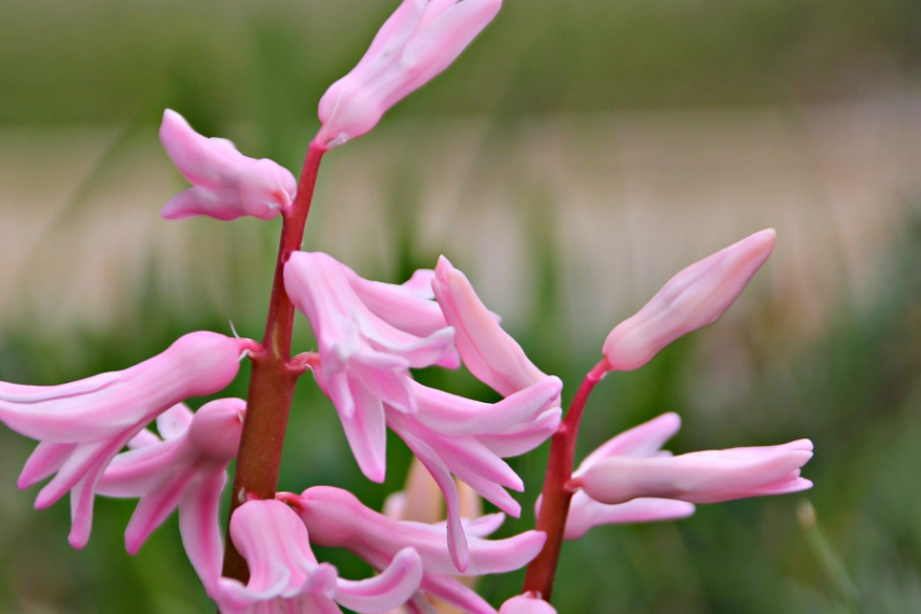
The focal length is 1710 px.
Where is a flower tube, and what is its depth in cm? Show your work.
Position in the image: (102, 414)
Edges: (19, 475), (242, 343)
Size in the image = sqrt((242 - 19)**2 + (475 - 343)**2) = 259 px
Actual size ~ 2.4 cm
Distance from the camera = focal length * actual size / size in the image = 1710 * 2.4 / 259 = 15.8 cm
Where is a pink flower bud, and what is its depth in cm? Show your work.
Position in the image: (699, 475)
Edges: (582, 483), (810, 456)
Size in the image = sqrt((810 - 582)**2 + (483 - 456)**2) = 230 px
Actual size ~ 2.2 cm
Distance from the camera = focal length * actual size / size in the image = 1710 * 2.2 / 230 = 16.4 cm
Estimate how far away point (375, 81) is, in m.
0.164
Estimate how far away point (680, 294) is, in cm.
16.5
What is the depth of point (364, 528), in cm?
16.8
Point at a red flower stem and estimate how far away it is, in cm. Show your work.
Position in the image: (558, 489)
Edges: (536, 595), (600, 362)
Size in the image = sqrt((600 - 536)**2 + (595 - 362)**2) = 242 px
Actual size ~ 2.4 cm
Distance from the camera = focal length * actual size / size in the image = 1710 * 2.4 / 242 = 17.0 cm
